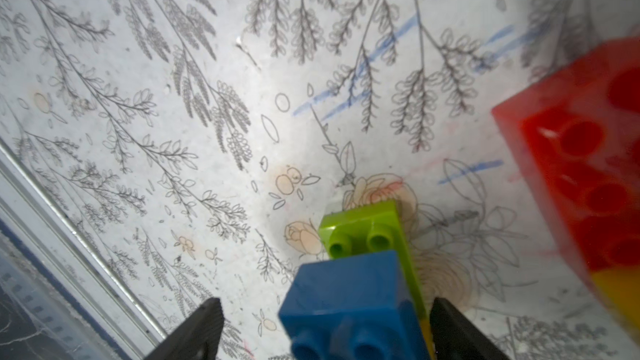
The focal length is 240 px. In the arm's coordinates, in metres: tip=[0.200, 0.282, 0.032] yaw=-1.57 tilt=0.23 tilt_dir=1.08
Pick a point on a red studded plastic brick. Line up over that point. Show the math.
Red studded plastic brick: pixel (589, 127)
Spot straight below the gripper: (337, 269)
Offset right in the image ≈ 0.059 m
Offset up in the image ≈ 0.071 m
Image right, in the arm's axes = (cos(yaw), sin(yaw)) = (cos(-1.57), sin(-1.57)) = (0.001, -1.000)
Image up, in the arm's axes = (-sin(yaw), cos(yaw)) = (1.000, 0.001)
Move = offset right · image right + offset up · image up = 0.059 · (0.001, -1.000) + 0.071 · (1.000, 0.001) = (0.071, -0.059) m
New position = tip + move = (0.200, 0.282) + (0.071, -0.059) = (0.271, 0.223) m
Distance to move = √(0.071² + (-0.059)²) = 0.092 m
Lined up already (within 0.02 m)? 0.092 ≥ 0.02, so no
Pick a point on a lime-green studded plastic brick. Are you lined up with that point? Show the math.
Lime-green studded plastic brick: pixel (362, 230)
Spot straight below the gripper: (337, 269)
Offset right in the image ≈ 0.011 m
Offset up in the image ≈ 0.029 m
Image right, in the arm's axes = (cos(yaw), sin(yaw)) = (cos(-1.57), sin(-1.57)) = (0.001, -1.000)
Image up, in the arm's axes = (-sin(yaw), cos(yaw)) = (1.000, 0.001)
Move = offset right · image right + offset up · image up = 0.011 · (0.001, -1.000) + 0.029 · (1.000, 0.001) = (0.029, -0.011) m
New position = tip + move = (0.200, 0.282) + (0.029, -0.011) = (0.229, 0.271) m
Distance to move = √(0.029² + (-0.011)²) = 0.031 m
Lined up (within 0.02 m)? 0.031 ≥ 0.02, so no
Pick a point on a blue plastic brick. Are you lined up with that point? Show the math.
Blue plastic brick: pixel (347, 315)
Spot straight below the gripper: (337, 269)
Offset right in the image ≈ 0.010 m
Offset up in the image ≈ 0.027 m (measured in the arm's xy plane; from this camera angle, the point appears below the landing spot)
Image right, in the arm's axes = (cos(yaw), sin(yaw)) = (cos(-1.57), sin(-1.57)) = (0.001, -1.000)
Image up, in the arm's axes = (-sin(yaw), cos(yaw)) = (1.000, 0.001)
Move = offset right · image right + offset up · image up = 0.010 · (0.001, -1.000) + 0.027 · (1.000, 0.001) = (0.027, -0.010) m
New position = tip + move = (0.200, 0.282) + (0.027, -0.010) = (0.227, 0.272) m
Distance to move = √(0.027² + (-0.010)²) = 0.029 m
Lined up (within 0.02 m)? 0.029 ≥ 0.02, so no
